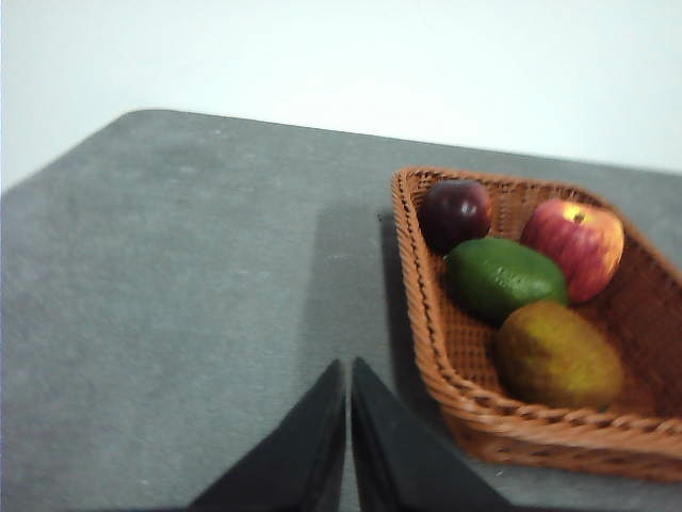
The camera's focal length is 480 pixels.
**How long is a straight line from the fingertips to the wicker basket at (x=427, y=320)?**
About 13.5 centimetres straight-line.

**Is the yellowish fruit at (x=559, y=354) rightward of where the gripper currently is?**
yes

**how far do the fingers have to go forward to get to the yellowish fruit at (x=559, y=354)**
Roughly 11.5 centimetres ahead of the tips.

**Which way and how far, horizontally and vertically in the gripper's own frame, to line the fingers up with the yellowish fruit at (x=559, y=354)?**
You'd move 10.9 centimetres to the right and 6.6 centimetres down.

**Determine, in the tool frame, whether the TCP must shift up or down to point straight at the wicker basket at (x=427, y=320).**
Go down.

